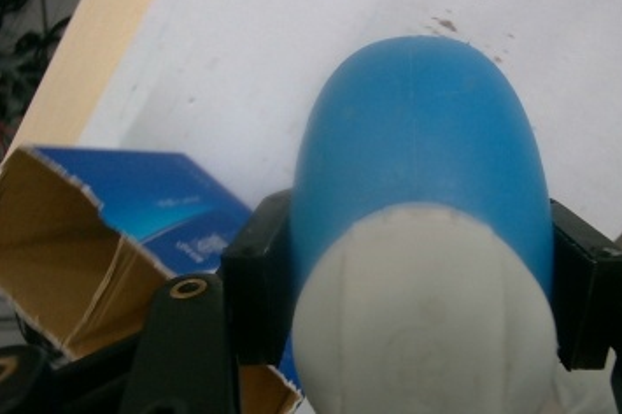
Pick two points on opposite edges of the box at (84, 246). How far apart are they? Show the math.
Actual size: about 16.8 cm
Edge pixels: (25, 317), (162, 153)
Apparent size = sqrt((162 - 25)^2 + (317 - 153)^2) = 214 px
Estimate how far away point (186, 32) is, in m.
0.39
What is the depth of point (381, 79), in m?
0.09
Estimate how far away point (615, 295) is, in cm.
7.4
